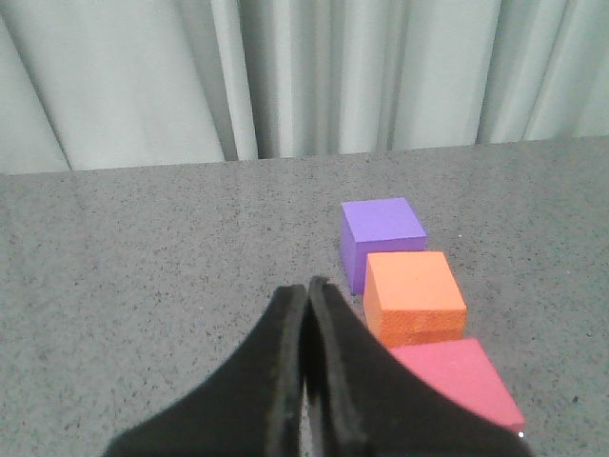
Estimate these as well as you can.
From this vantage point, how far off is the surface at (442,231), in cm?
I'd say 49.0 cm.

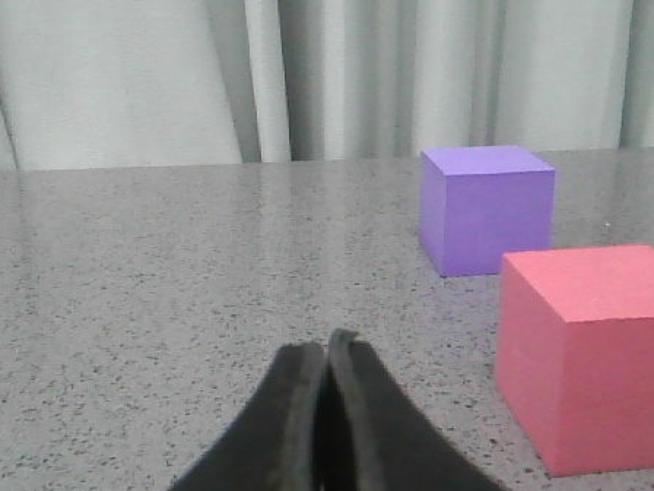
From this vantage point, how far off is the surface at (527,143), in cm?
I'd say 68.0 cm.

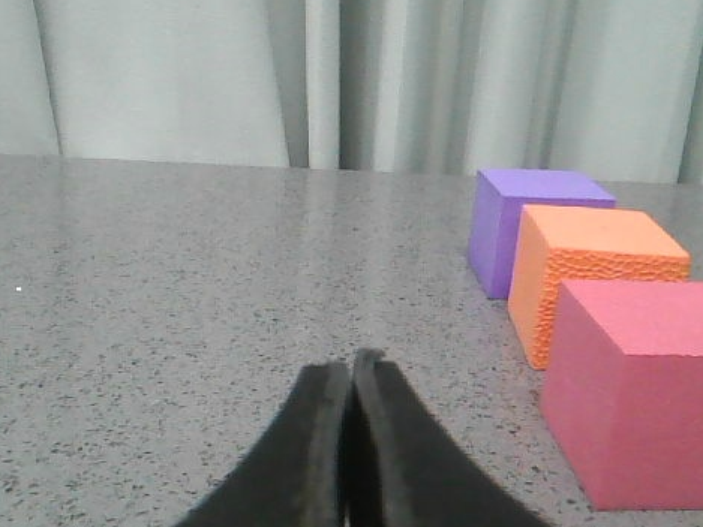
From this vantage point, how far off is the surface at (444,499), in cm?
I'd say 7.8 cm.

